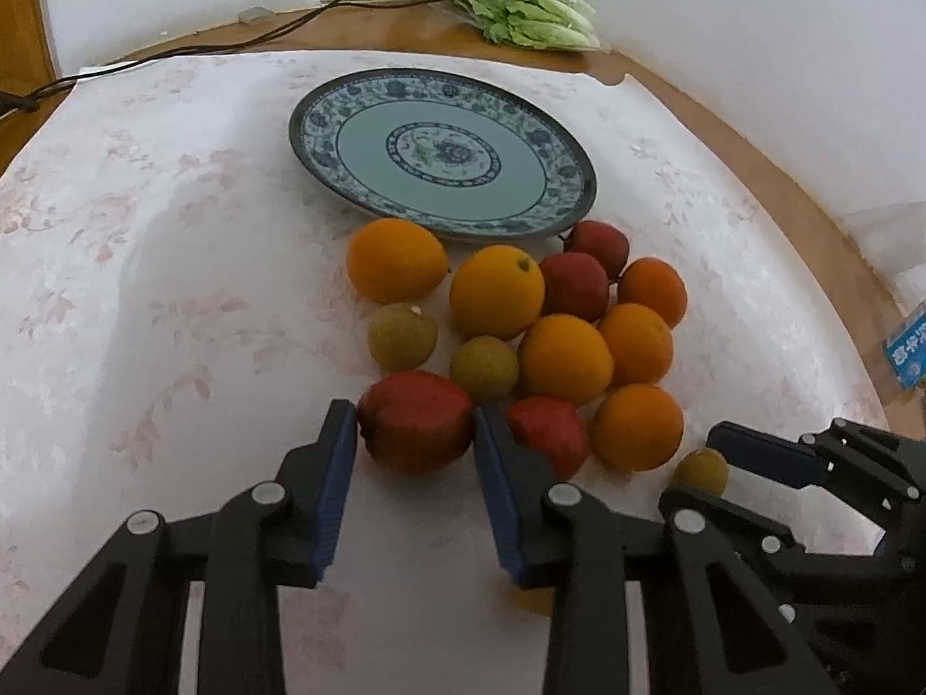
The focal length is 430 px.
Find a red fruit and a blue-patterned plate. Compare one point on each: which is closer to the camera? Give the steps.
Red fruit: pixel (415, 417), depth ≈ 11.2 cm
Blue-patterned plate: pixel (453, 154), depth ≈ 23.5 cm
Comparison: 11.2 < 23.5
Closer to the camera: red fruit
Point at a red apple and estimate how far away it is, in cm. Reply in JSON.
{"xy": [595, 239], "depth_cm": 17.7}
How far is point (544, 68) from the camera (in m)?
0.399
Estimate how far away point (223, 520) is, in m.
0.068
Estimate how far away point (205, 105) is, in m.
0.248
